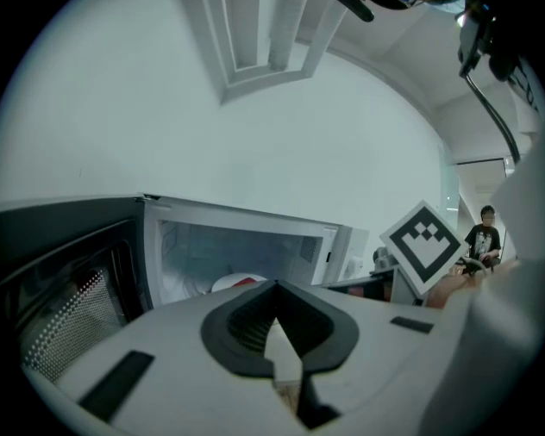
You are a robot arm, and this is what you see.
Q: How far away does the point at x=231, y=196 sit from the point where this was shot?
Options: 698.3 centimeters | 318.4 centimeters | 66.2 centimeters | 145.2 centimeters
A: 66.2 centimeters
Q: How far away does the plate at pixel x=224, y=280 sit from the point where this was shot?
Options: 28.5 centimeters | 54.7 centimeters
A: 28.5 centimeters
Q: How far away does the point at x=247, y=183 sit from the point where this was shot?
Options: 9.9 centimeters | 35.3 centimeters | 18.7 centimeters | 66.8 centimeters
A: 66.8 centimeters
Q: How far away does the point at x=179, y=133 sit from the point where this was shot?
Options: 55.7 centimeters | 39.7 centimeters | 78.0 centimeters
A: 39.7 centimeters
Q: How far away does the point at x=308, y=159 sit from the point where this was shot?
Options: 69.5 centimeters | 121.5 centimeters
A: 69.5 centimeters
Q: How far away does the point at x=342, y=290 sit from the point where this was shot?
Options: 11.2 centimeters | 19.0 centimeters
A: 11.2 centimeters
